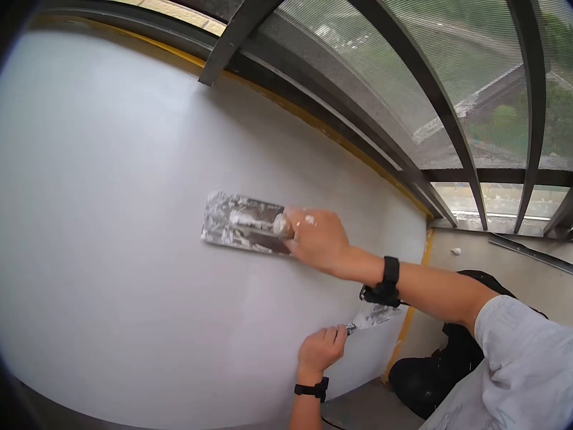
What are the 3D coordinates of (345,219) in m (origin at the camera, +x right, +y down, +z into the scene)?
(0.132, 0.010, 0.480)

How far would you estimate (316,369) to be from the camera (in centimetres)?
39.5

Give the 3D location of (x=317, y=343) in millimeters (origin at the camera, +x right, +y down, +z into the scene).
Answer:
(60, 266, 398)

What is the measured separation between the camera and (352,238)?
1.616 feet

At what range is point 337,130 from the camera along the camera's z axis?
387 mm

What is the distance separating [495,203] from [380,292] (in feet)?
2.19

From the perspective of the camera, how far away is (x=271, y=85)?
0.988 feet

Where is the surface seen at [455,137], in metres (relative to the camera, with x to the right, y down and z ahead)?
(0.234, -0.109, 0.227)

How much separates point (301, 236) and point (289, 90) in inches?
8.94

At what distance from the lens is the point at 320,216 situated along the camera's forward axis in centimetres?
31.0

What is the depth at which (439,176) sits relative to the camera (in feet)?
1.28

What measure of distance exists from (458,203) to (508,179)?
25.2cm

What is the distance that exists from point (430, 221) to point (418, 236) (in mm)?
101

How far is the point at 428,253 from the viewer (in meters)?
0.72

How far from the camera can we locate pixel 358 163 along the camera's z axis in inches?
19.42

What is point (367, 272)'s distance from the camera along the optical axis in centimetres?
28.1
